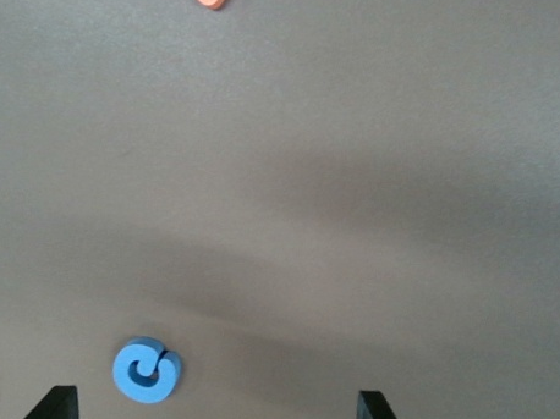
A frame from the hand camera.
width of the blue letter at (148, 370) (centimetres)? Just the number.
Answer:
3.2
